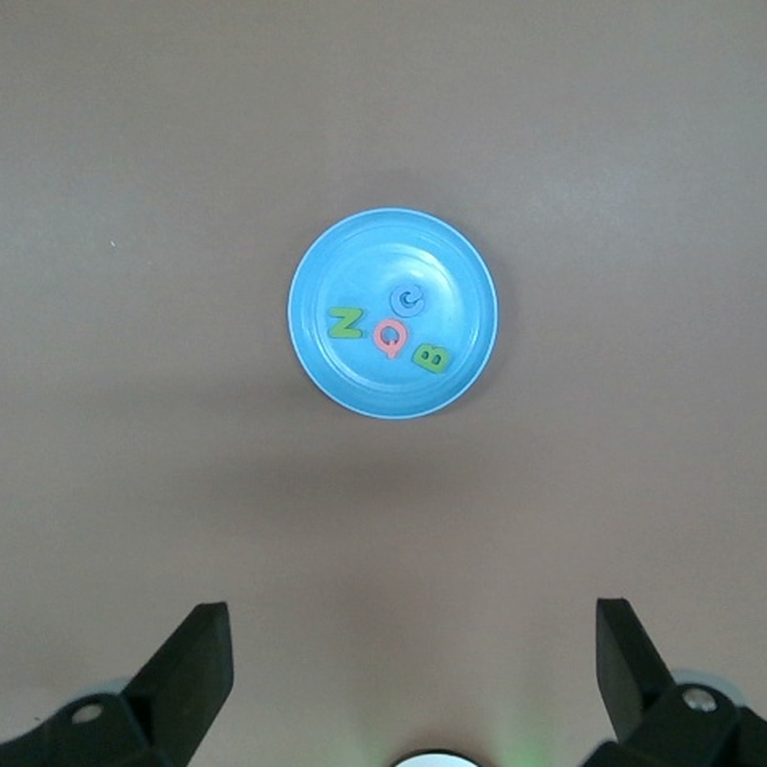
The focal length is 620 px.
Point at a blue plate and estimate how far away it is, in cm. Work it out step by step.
Position in the image: (392, 307)
Endpoints: (318, 239), (467, 388)
Span in the image = √((467 − 318)² + (388 − 239)²) = 211 px
True span ≈ 19.8 cm
Depth = focal length × true span / span in the image = 620 × 19.8 / 211 = 58.2 cm
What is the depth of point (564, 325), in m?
0.604
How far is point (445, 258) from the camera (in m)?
0.590
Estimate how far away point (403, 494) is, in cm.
64.0
